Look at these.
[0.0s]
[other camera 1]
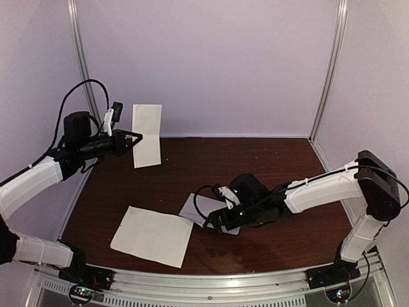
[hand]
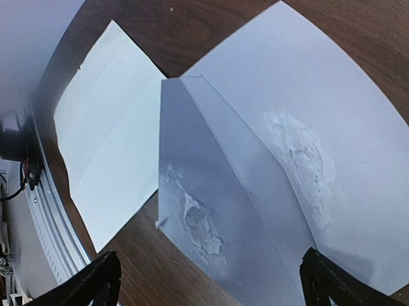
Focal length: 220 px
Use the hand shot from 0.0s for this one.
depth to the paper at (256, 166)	13.5 cm
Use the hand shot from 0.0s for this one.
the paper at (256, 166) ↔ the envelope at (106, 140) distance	16.0 cm
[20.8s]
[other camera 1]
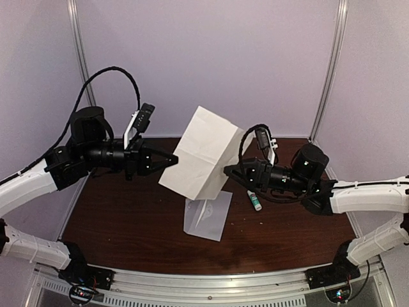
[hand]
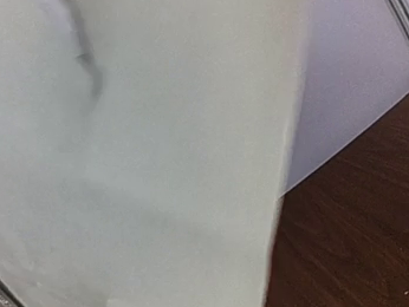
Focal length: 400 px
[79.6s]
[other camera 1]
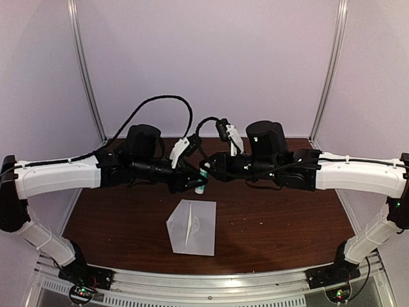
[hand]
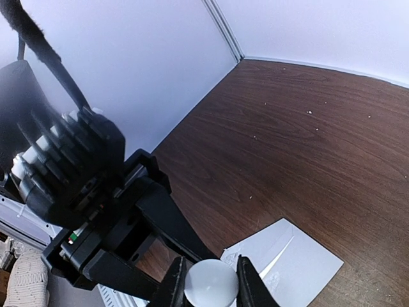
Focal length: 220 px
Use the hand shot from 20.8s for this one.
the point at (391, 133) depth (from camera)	67.2 cm
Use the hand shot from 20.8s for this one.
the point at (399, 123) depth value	68.3 cm
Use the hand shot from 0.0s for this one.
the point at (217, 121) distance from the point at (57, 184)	26.7 cm
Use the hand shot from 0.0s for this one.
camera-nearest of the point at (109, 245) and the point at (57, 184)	the point at (109, 245)
